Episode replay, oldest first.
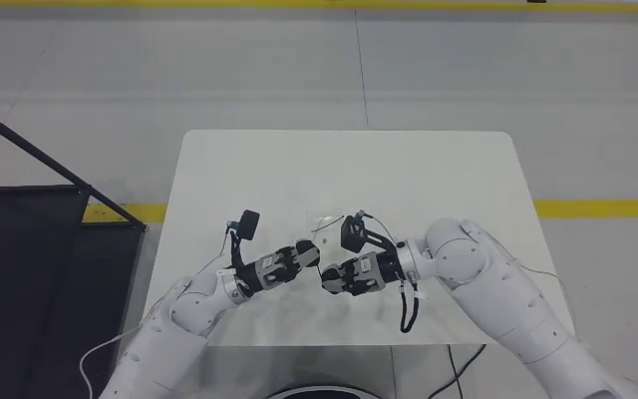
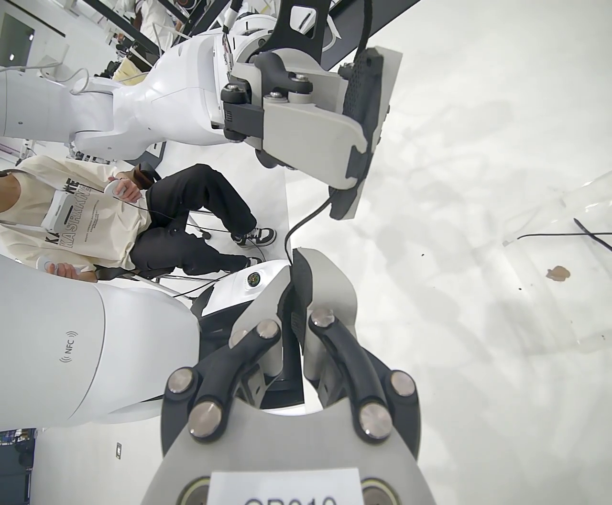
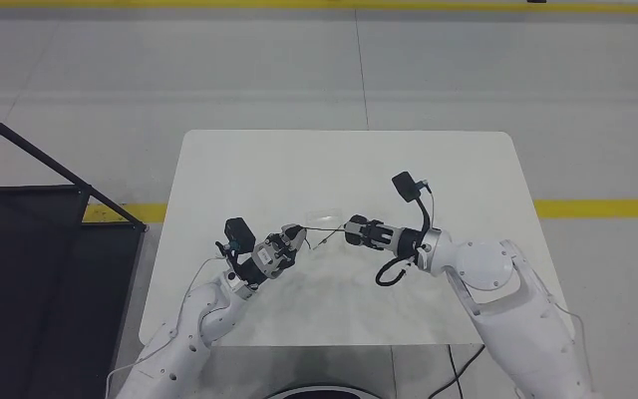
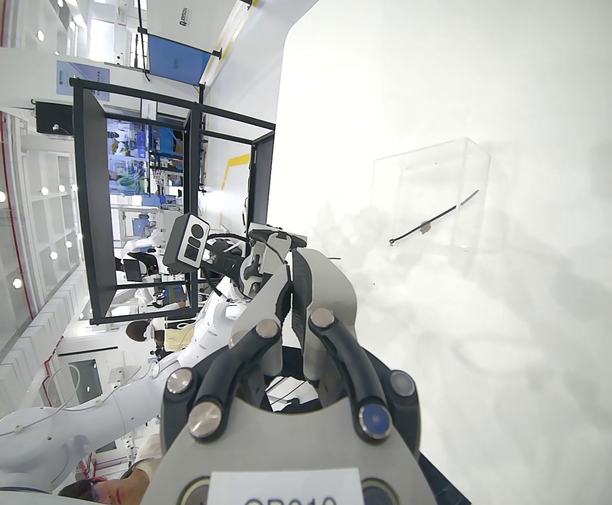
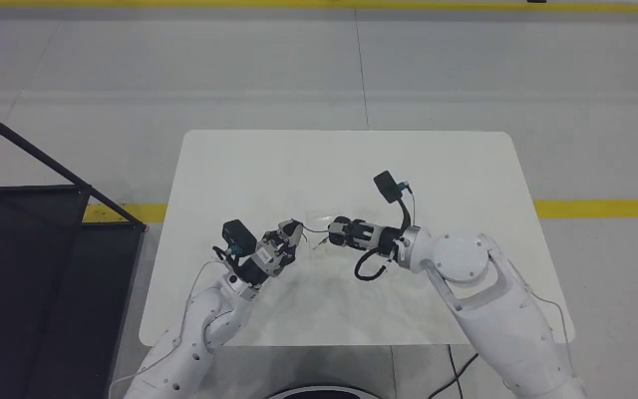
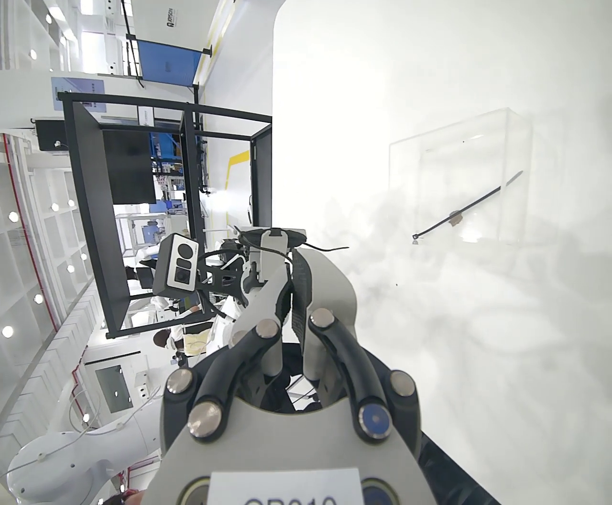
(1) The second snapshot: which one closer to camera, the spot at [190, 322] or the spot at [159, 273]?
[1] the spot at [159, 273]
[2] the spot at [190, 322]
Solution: 2
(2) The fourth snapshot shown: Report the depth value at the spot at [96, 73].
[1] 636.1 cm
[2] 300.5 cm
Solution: 2
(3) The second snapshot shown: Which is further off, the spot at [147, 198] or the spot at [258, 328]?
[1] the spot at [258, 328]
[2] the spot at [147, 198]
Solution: 2
